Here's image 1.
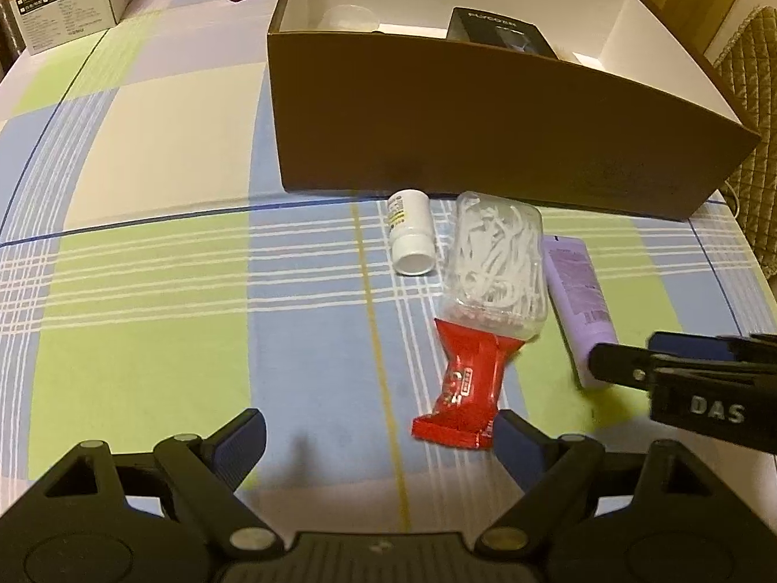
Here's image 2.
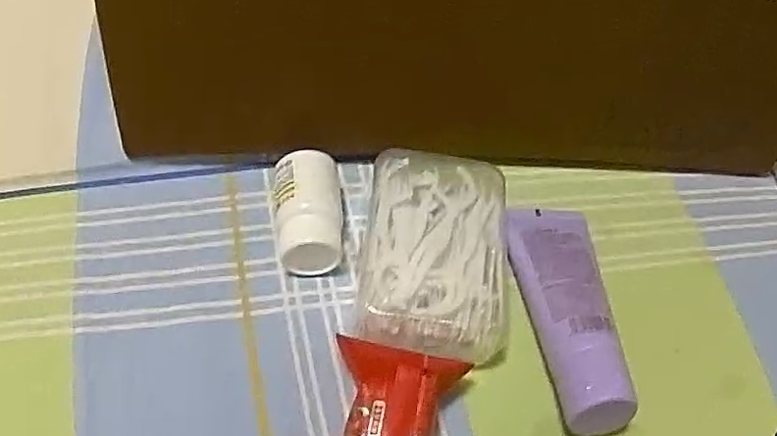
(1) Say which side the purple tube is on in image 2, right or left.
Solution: Right
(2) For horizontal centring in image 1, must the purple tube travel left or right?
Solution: Left
